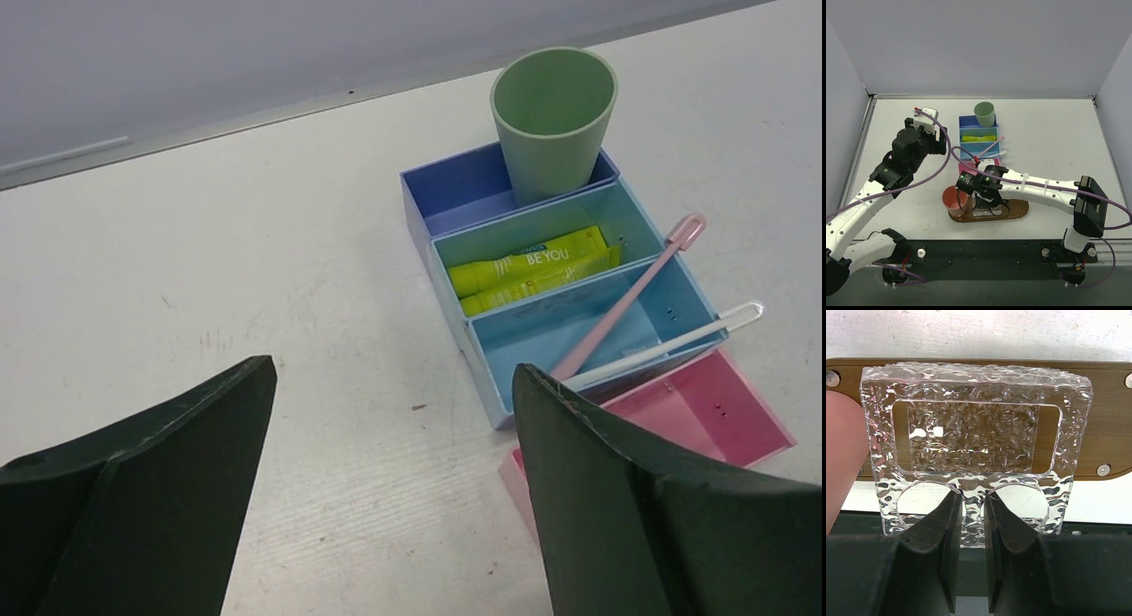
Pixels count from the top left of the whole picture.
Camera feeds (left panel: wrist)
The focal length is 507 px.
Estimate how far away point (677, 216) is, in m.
0.48
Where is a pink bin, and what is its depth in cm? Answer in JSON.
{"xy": [694, 411], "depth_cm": 39.2}
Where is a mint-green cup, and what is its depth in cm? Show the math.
Pixel: (552, 116)
Edges: (542, 49), (578, 188)
Size in the image = sqrt((578 - 542)^2 + (188 - 49)^2) = 144 px
Actual size: about 10.7 cm
Distance = focal length * actual size / size in the image = 507 * 10.7 / 144 = 37.7 cm
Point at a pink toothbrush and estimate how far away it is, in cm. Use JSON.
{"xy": [629, 298], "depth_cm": 37.6}
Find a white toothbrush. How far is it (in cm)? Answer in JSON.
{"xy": [668, 344], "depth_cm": 35.7}
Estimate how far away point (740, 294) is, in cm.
44.0
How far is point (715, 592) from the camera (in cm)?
5.5
